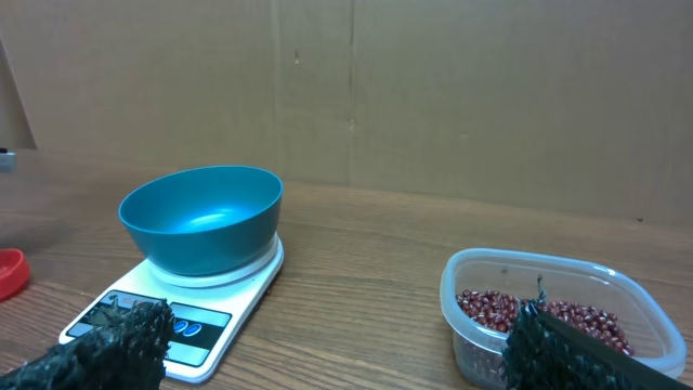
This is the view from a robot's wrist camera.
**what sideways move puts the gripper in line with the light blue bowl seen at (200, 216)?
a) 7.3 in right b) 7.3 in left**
b) 7.3 in left

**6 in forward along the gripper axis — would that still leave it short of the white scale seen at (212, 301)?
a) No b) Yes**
b) Yes

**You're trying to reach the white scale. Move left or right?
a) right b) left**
b) left

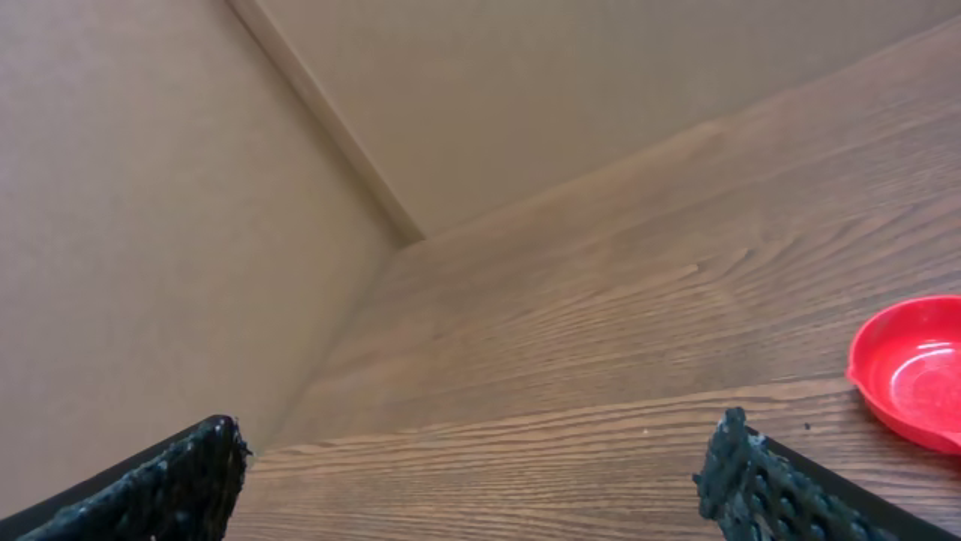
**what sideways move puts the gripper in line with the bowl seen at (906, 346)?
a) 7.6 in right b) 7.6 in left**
a) 7.6 in right

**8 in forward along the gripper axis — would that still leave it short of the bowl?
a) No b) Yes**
a) No

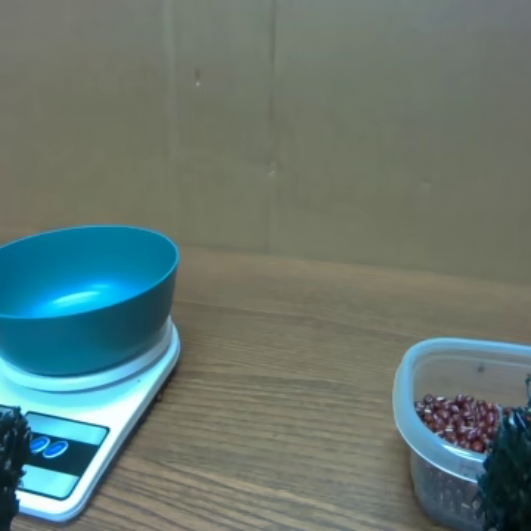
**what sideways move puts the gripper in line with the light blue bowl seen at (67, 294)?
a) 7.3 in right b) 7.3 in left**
b) 7.3 in left

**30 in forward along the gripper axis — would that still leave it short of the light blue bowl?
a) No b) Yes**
a) No

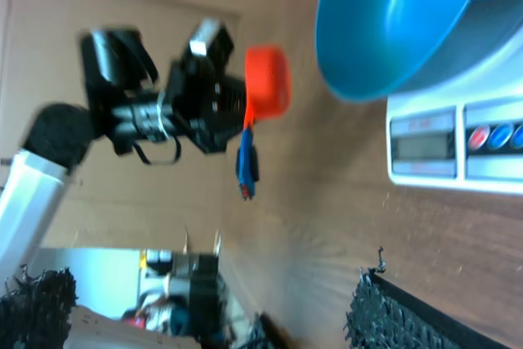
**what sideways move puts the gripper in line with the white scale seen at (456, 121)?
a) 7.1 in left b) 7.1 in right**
b) 7.1 in right

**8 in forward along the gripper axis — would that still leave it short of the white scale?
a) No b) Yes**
a) No

